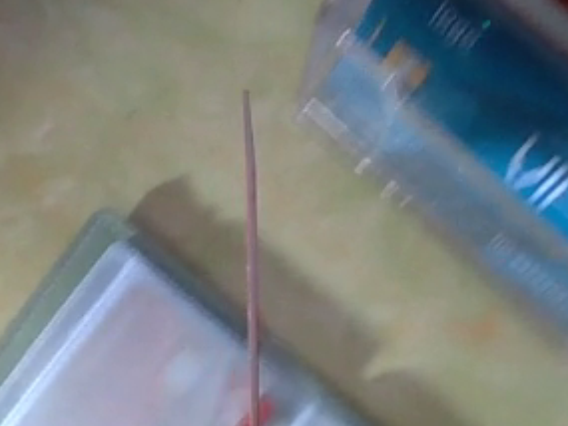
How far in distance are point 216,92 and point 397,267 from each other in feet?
0.24

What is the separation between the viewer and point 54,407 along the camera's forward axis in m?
0.22

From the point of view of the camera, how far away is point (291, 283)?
222mm

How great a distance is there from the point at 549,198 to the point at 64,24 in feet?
0.50

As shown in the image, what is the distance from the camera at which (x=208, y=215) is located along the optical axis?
0.745 ft

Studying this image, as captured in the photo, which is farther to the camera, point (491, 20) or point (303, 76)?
point (303, 76)

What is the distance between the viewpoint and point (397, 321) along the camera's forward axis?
216mm

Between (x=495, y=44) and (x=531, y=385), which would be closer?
(x=495, y=44)

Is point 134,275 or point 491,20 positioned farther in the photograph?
point 134,275

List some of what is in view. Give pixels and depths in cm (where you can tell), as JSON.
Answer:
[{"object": "pinched card", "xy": [252, 311]}, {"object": "blue card", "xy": [535, 142], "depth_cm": 17.8}, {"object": "clear tray", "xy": [475, 251]}]

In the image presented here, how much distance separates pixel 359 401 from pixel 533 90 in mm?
97

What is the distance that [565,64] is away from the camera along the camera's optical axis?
0.17 meters

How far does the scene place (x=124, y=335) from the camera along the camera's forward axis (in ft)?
0.72

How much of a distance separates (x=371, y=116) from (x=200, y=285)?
70mm

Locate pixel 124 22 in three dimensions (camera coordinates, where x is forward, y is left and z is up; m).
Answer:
(0.235, 0.049, 0.058)

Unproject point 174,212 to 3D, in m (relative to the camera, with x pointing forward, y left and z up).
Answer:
(0.229, 0.033, 0.000)

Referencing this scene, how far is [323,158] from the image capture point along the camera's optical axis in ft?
0.73

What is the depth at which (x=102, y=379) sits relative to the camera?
0.22 m
